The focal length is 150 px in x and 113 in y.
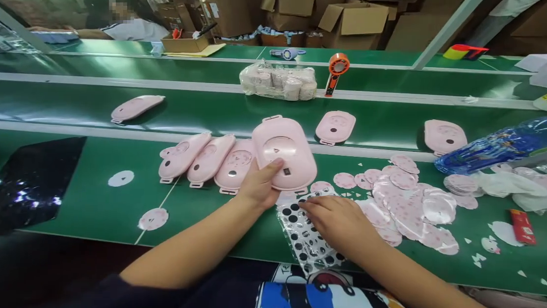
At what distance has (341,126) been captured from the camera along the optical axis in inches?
16.84

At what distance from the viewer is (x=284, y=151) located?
0.253 meters

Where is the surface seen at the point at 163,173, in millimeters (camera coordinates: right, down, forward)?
(-246, 60, 361)

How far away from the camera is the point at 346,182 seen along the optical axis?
0.332 meters

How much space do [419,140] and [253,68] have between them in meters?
0.598

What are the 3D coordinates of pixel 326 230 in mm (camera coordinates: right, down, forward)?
(78, 148, 212)

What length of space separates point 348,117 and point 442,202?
344mm

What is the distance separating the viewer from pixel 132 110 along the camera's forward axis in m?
0.538

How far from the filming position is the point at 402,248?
24.2cm

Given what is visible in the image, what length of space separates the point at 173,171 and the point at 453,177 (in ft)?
2.032

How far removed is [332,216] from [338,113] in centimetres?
38.9

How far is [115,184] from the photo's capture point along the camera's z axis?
1.245 feet

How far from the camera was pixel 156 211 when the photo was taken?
319 mm

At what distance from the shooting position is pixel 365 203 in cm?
29.5

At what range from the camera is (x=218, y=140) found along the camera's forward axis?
0.385m

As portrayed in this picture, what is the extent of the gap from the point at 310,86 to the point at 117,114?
2.089 feet

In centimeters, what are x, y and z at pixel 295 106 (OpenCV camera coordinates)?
(8.8, -24.0, 60.8)

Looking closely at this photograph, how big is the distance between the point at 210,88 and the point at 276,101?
0.917ft
